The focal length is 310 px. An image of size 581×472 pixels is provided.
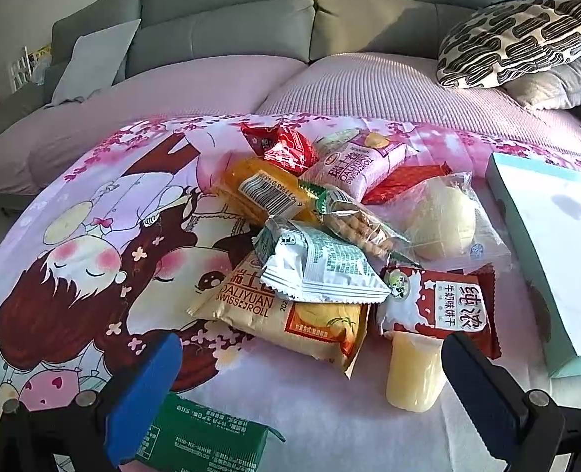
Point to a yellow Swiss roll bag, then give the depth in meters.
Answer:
[281,316], 0.158 meters

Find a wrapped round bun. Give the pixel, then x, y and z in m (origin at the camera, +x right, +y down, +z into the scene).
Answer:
[444,221], at (0.099, -0.010, 0.181)

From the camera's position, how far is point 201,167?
31.9cm

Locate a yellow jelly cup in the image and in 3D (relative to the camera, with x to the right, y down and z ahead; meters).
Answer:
(412, 374), at (0.059, 0.068, 0.131)

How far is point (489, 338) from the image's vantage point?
14.0cm

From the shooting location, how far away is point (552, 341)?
13.2 cm

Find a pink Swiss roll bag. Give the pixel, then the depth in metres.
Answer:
(355, 161), 0.246 metres

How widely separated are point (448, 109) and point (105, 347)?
54.3cm

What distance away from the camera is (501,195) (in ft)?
0.773

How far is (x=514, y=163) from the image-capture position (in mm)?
261

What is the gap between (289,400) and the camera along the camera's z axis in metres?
0.151

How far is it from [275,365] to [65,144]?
31.79 inches

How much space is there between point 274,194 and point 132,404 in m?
0.167

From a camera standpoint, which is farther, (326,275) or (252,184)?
(252,184)

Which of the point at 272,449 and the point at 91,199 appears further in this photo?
the point at 91,199

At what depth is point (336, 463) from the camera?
12.2 cm

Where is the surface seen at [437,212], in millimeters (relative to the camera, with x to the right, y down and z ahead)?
(95, -16, 184)

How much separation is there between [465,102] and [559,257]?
357 millimetres

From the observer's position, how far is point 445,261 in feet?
0.603

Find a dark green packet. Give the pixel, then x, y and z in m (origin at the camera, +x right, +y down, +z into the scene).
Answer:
[210,451], at (-0.038, 0.097, 0.112)

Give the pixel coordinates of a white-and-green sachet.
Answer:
(321, 265)

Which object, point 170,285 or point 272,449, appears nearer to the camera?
point 272,449

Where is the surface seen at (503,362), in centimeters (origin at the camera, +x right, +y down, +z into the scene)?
(13.1, 7.8, 14.5)
